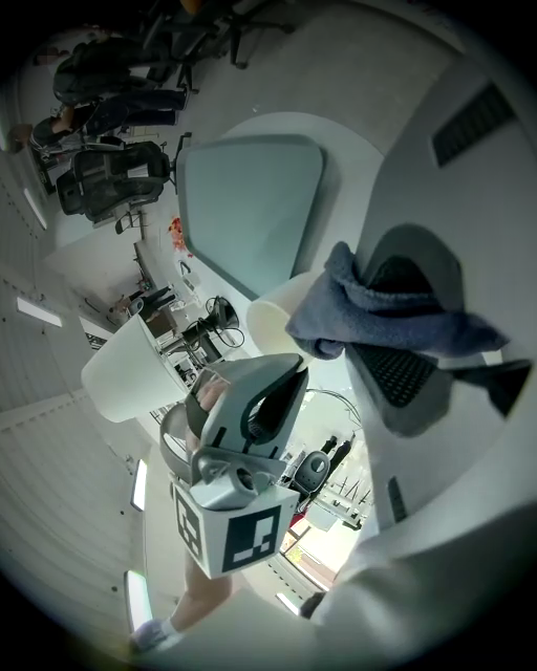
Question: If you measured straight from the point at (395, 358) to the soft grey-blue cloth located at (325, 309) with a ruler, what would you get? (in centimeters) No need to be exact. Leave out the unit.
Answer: 5

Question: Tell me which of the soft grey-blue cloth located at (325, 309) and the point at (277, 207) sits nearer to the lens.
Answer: soft grey-blue cloth located at (325, 309)

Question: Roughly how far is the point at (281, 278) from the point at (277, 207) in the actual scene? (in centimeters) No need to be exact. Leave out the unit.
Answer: 9

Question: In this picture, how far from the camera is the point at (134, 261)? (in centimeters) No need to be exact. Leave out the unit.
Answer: 357

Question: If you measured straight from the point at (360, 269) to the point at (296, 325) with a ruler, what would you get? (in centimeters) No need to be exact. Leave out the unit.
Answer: 6

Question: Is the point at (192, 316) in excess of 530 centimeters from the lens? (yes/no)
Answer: no

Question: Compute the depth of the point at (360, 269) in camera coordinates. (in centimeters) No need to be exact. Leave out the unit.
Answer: 7

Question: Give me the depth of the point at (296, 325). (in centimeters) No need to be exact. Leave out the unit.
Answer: 11

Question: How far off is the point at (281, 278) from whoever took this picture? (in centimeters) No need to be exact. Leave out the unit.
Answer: 22

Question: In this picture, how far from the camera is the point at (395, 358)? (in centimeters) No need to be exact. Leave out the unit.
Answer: 8

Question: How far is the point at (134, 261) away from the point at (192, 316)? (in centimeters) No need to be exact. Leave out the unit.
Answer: 280

